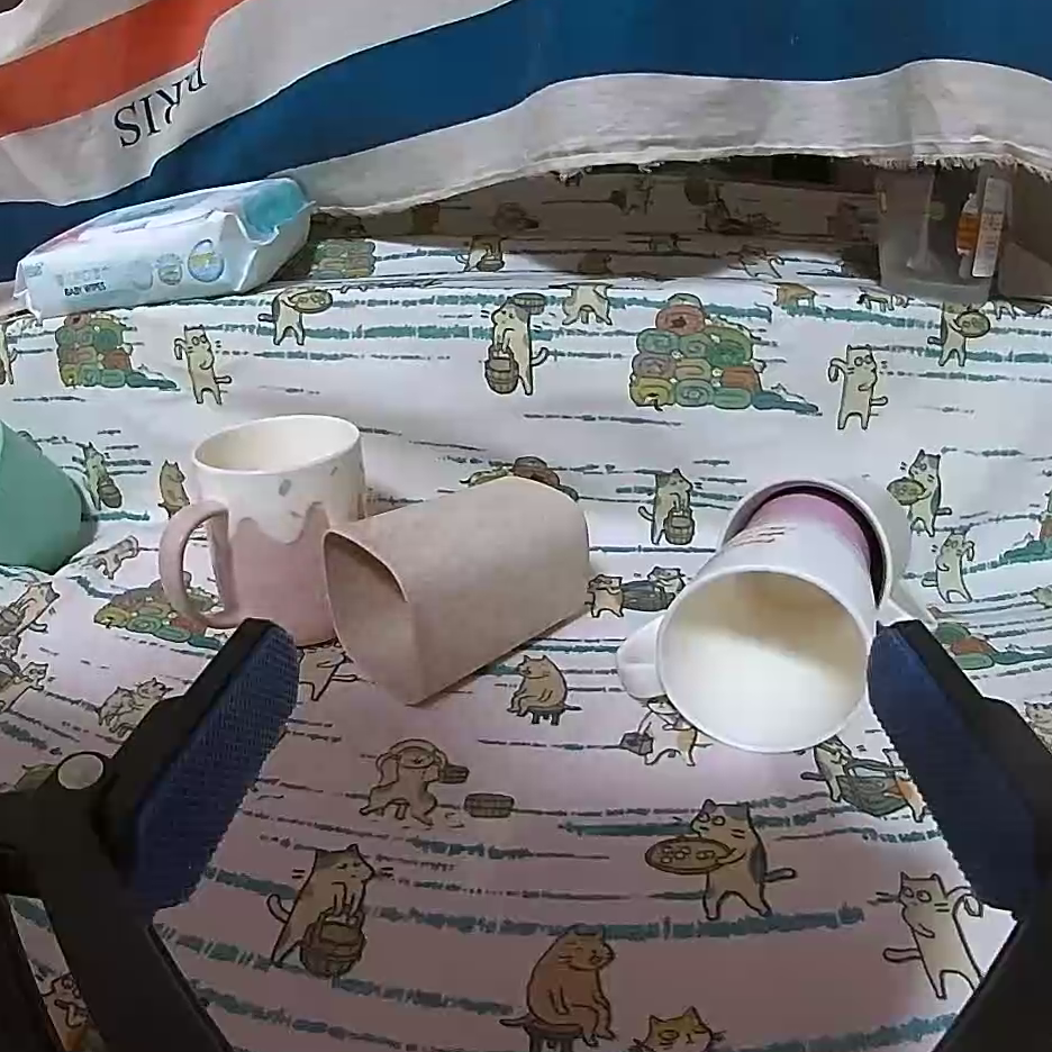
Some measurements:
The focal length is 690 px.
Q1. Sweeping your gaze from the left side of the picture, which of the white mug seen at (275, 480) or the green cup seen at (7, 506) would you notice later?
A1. the white mug

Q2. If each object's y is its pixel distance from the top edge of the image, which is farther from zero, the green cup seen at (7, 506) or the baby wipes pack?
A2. the green cup

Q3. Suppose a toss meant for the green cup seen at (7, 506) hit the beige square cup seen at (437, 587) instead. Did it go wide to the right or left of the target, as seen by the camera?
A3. right

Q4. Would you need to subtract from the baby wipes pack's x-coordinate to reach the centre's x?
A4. no

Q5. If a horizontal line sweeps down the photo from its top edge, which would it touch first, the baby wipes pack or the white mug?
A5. the baby wipes pack

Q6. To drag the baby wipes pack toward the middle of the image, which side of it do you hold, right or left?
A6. right

